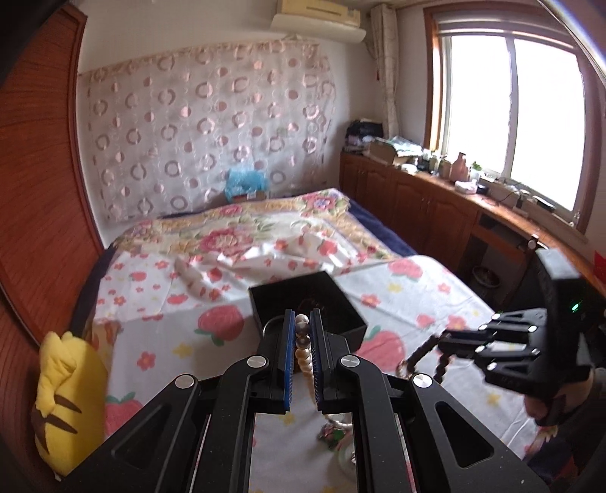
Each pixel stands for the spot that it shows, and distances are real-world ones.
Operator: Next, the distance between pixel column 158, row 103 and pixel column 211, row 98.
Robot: 0.45 m.
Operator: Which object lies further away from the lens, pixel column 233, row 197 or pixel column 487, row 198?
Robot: Pixel column 233, row 197.
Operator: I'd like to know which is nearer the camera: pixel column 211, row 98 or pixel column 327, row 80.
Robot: Pixel column 211, row 98.
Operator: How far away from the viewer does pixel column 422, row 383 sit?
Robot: 0.06 m.
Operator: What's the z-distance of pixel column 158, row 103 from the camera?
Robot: 1.29 m.
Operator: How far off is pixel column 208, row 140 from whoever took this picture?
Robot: 1.66 m.
